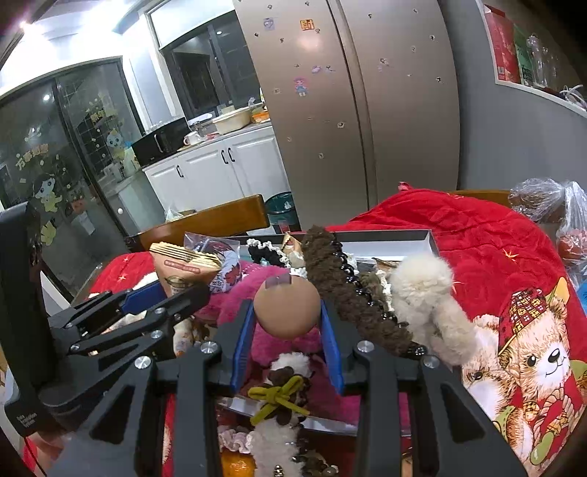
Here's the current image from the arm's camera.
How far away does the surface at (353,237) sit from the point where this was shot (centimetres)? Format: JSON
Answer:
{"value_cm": 26}
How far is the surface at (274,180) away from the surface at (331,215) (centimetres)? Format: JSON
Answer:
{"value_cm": 58}
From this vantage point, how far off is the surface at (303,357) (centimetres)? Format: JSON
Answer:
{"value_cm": 15}
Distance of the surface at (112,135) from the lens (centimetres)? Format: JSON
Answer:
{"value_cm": 135}
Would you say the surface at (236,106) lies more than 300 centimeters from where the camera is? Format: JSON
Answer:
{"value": false}
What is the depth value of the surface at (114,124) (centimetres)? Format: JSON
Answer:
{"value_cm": 141}
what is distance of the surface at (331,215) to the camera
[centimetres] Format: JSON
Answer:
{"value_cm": 121}
